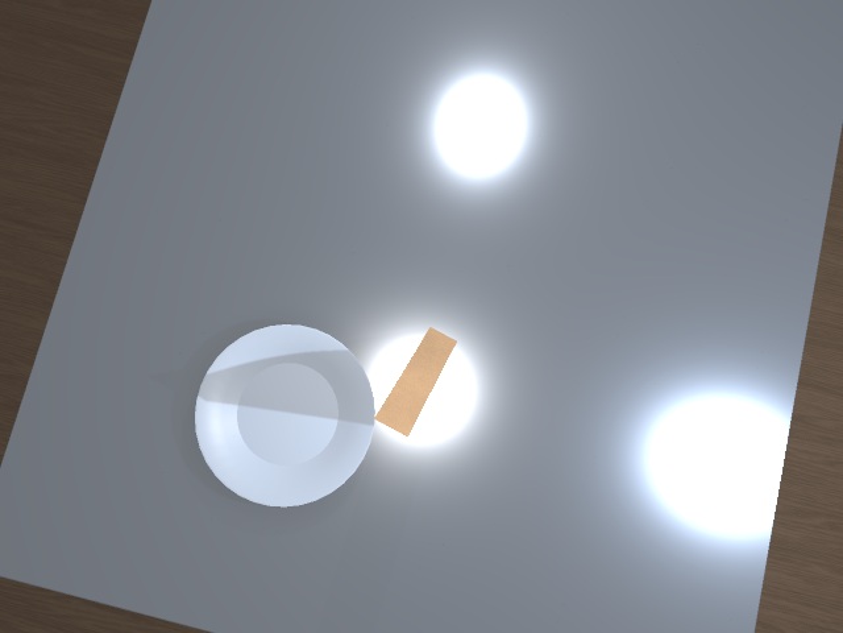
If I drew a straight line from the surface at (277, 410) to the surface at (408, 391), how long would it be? 8.2 inches
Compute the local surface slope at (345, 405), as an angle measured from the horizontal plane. 19°
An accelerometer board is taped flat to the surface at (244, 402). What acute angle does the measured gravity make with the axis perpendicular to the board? 2°
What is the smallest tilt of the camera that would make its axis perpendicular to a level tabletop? 7°
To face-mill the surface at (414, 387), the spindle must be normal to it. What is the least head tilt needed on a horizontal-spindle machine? 39°
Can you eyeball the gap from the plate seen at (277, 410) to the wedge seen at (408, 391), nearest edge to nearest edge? 0.4 inches
